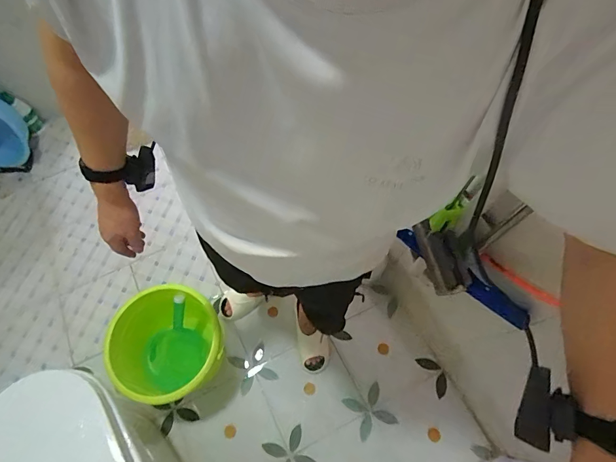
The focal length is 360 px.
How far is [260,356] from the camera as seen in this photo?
132.4 cm

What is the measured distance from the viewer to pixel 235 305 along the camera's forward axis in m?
1.38

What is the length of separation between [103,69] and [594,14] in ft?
0.96

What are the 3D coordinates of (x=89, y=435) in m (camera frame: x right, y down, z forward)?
(-0.538, 0.501, 0.855)

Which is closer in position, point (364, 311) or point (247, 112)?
point (247, 112)

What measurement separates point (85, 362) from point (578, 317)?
145.3 cm

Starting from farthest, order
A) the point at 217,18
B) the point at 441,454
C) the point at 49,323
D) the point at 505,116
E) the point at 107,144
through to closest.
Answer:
1. the point at 49,323
2. the point at 441,454
3. the point at 107,144
4. the point at 505,116
5. the point at 217,18

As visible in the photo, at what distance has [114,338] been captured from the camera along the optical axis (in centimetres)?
105.3

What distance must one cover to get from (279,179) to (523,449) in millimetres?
1236

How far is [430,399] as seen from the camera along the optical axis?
1.26m

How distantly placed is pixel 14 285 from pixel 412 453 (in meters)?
1.57

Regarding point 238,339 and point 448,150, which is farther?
point 238,339

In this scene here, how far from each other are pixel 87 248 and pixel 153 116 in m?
1.47

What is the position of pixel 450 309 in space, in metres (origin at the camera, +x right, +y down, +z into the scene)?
(0.398, 0.224, 1.066)

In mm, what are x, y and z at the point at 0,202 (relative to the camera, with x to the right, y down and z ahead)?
(-1357, -125, 1508)

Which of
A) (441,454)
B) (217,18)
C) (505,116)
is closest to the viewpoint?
(217,18)

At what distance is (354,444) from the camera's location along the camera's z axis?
120.6 centimetres

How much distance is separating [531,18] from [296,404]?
50.35 inches

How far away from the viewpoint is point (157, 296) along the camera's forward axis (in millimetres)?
1183

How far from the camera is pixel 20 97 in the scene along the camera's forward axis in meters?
1.49

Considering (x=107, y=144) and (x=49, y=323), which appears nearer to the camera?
(x=107, y=144)

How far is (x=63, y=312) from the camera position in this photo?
1346 mm

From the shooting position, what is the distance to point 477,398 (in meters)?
1.23
